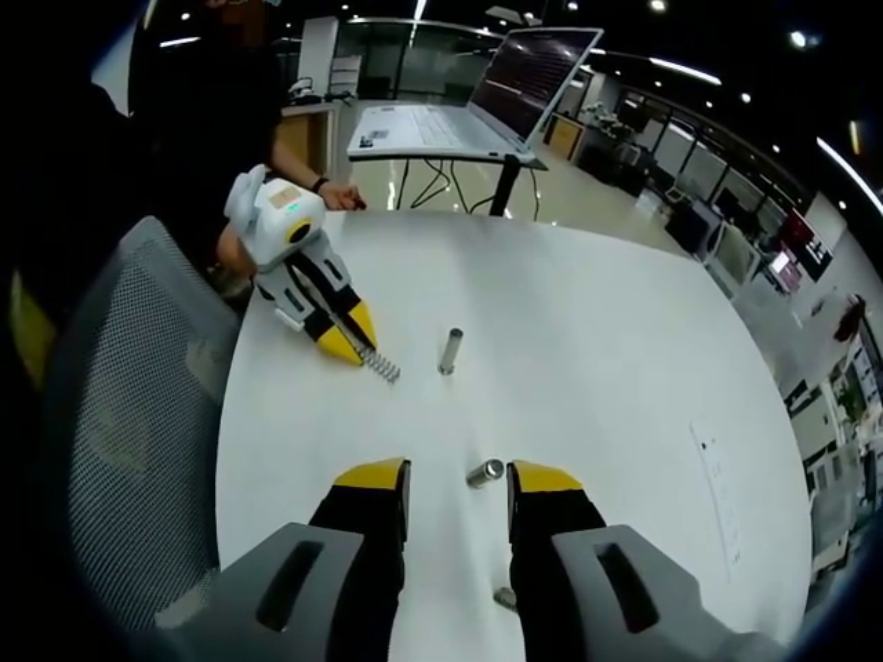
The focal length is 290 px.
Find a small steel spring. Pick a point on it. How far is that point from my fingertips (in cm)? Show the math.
Where the fingertips would meet: at (461, 470), depth ~ 12.5 cm
Small steel spring: at (375, 362), depth ~ 28.6 cm
Ahead = object depth - fingertip depth = 28.6 - 12.5 = 16.1 cm
Right of the fingertips ~ -8.1 cm
Down from the fingertips ~ -3.7 cm
Distance = sqrt(ahead**2 + right**2 + down**2) = sqrt(16.1**2 + (-8.1)**2 + (-3.7)**2) = 18.4 cm
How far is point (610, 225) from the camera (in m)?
2.66
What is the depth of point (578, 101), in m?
3.91
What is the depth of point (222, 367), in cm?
25.4
